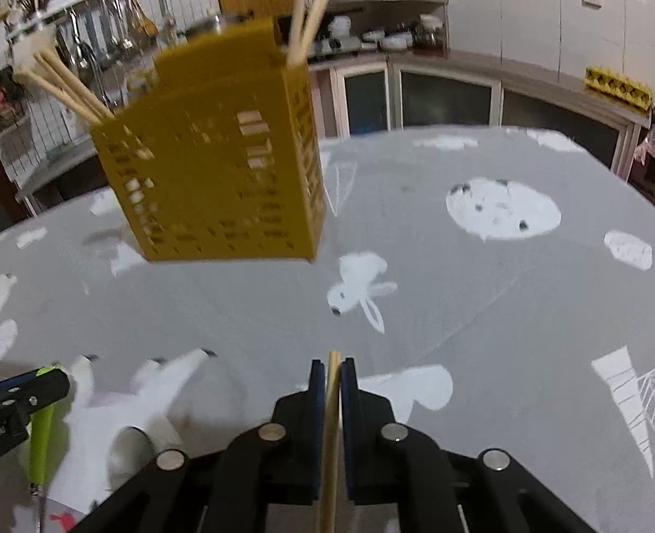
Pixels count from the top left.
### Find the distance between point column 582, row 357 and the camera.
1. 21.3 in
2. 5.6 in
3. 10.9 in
2

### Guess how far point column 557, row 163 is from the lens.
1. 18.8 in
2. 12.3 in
2

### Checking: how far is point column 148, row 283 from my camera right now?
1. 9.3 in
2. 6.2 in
1

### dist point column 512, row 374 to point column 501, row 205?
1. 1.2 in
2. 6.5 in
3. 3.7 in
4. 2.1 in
2

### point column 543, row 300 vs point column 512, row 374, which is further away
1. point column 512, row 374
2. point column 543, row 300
2

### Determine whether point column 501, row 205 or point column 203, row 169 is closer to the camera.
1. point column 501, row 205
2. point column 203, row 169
2

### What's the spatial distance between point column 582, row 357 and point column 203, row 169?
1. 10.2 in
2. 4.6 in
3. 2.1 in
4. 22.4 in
1

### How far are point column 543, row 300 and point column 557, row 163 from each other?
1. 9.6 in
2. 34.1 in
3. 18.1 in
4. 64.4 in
1

